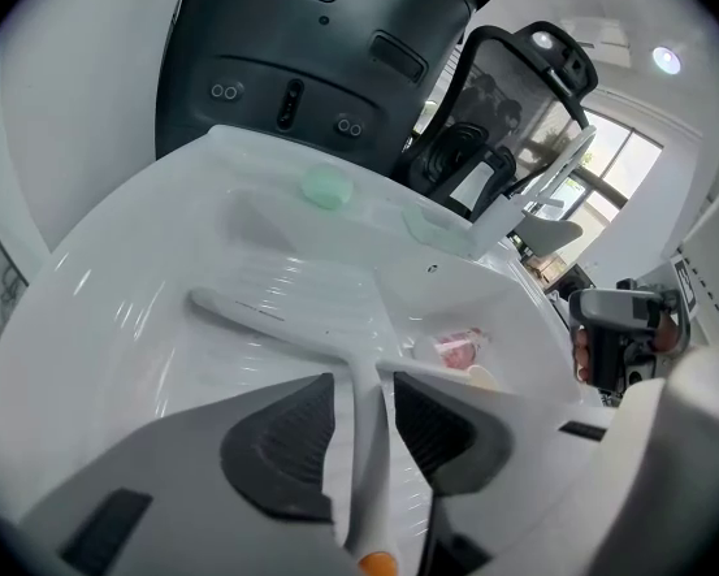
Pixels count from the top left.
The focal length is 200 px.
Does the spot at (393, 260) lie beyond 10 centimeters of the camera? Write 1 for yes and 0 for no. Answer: 1
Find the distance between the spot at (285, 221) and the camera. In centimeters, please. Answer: 18.9
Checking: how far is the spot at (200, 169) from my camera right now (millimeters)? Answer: 134
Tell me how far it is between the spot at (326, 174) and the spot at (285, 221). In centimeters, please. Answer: 7.6
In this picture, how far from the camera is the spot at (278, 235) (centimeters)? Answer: 19.6
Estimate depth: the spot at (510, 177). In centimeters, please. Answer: 52.1
